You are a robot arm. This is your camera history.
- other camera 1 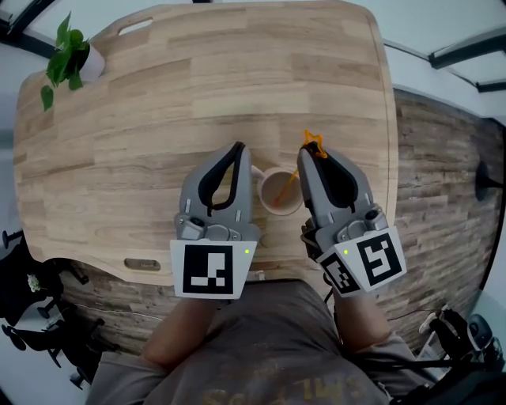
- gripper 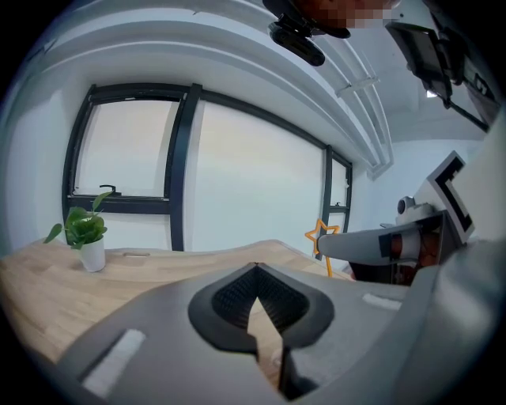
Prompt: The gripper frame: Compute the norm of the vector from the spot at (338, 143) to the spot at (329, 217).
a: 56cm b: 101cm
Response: b

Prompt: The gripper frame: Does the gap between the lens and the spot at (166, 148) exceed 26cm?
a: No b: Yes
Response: b

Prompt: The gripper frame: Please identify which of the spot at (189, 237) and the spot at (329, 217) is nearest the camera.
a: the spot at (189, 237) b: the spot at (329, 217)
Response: a

